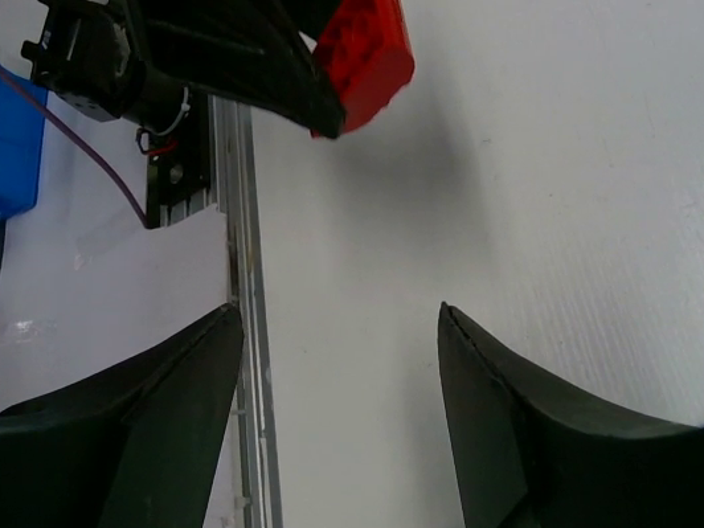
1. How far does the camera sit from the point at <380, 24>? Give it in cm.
16.1 cm
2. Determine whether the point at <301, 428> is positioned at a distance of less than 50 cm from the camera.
yes
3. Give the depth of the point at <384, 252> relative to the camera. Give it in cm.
35.5 cm
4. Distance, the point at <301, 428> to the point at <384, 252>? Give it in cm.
13.7 cm
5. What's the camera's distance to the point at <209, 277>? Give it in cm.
45.9 cm
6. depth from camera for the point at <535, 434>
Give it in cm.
6.8 cm
